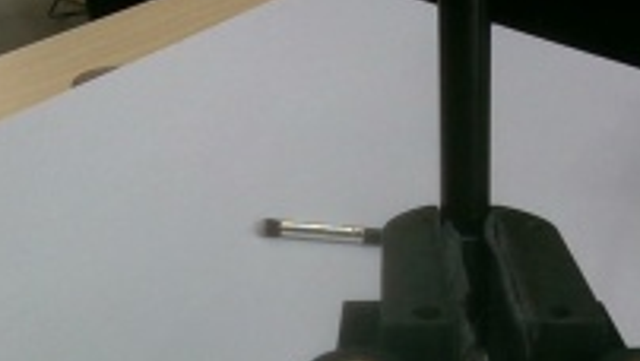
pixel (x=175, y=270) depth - 32 cm.
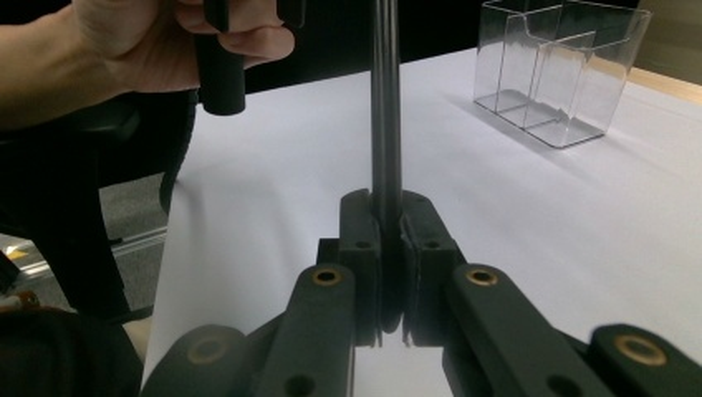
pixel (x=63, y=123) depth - 34 cm.
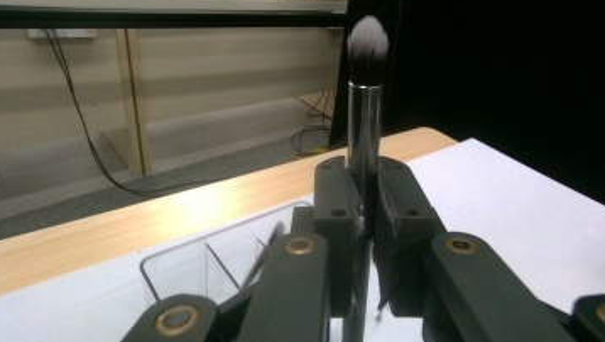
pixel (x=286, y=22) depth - 117 cm.
